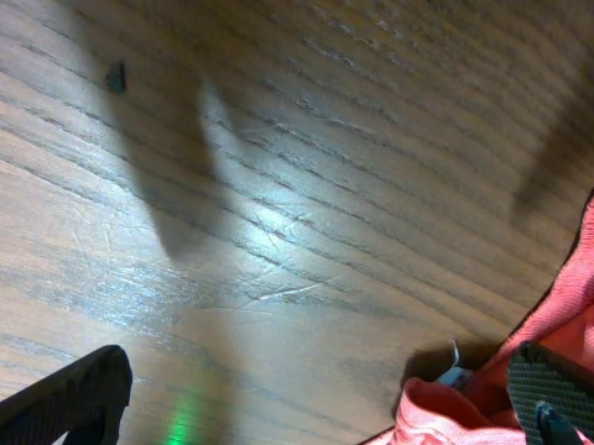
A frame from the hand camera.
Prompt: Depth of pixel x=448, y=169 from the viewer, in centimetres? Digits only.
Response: 9.7

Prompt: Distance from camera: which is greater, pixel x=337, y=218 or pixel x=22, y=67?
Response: pixel x=337, y=218

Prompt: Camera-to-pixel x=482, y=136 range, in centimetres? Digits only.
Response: 9.2

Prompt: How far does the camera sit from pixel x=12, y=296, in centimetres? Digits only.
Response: 12.7

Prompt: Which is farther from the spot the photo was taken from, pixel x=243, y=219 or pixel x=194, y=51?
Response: pixel x=243, y=219

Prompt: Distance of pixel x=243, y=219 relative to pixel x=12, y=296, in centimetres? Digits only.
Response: 7.9

